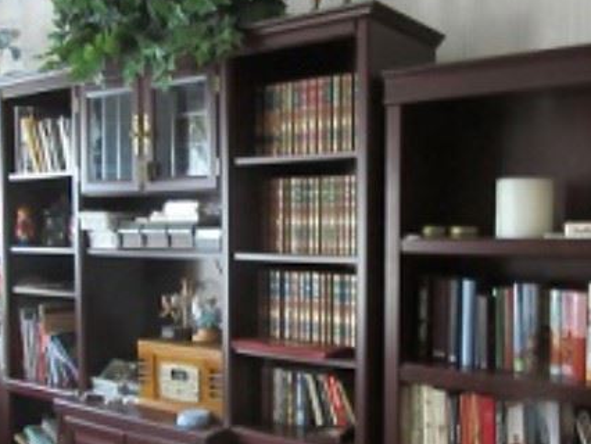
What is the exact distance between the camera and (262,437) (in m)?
1.99

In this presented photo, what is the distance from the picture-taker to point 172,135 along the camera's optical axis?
2.27m

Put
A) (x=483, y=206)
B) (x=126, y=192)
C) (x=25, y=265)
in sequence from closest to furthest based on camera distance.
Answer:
(x=483, y=206) → (x=126, y=192) → (x=25, y=265)

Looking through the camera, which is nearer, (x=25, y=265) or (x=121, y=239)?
(x=121, y=239)

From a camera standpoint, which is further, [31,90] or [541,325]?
[31,90]

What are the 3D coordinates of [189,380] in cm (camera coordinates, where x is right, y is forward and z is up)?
(-35, 224, -53)

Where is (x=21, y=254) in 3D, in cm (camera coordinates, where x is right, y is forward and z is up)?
(-114, 289, -14)

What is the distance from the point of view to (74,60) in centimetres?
226

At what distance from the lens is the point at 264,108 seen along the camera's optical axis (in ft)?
7.00

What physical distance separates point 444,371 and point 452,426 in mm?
159

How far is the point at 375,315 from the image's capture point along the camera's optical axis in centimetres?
182

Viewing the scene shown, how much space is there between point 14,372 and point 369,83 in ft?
6.46

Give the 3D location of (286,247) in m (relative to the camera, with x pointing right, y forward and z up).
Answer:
(-0.03, 2.06, -0.08)

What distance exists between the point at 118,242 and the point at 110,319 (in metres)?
0.38

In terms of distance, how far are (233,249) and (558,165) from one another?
3.16 ft

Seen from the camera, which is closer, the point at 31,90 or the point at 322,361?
the point at 322,361

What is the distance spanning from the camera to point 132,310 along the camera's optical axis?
8.84 ft

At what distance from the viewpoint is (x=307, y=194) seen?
202cm

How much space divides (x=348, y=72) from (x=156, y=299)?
1.26 metres

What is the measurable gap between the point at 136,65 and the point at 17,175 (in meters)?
0.93

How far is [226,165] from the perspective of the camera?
206cm

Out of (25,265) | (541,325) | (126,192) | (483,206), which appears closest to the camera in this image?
(541,325)

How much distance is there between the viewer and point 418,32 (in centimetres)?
196
